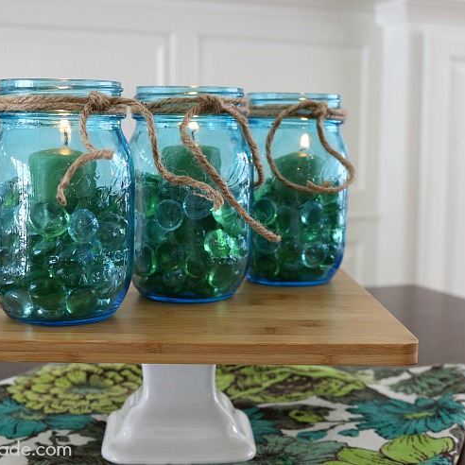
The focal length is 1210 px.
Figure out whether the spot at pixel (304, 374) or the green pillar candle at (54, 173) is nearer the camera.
green pillar candle at (54, 173)
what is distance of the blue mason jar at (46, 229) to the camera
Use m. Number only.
0.630
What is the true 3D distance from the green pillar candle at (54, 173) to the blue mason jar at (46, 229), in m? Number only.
0.029
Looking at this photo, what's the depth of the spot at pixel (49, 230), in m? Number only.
0.630
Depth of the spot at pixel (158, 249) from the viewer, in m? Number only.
0.694
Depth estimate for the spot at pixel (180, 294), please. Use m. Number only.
0.705
